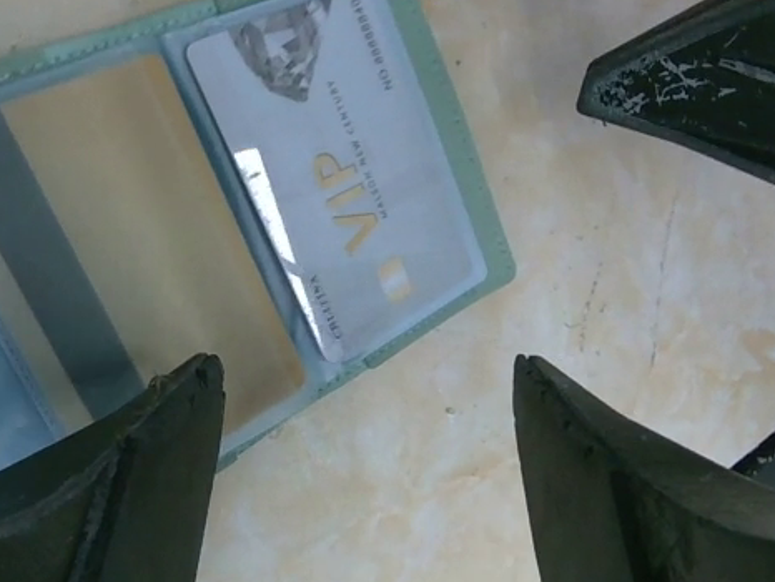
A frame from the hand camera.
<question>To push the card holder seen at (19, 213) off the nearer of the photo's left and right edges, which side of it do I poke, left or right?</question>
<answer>Right.</answer>
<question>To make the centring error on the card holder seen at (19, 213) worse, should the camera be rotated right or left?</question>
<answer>Right.</answer>
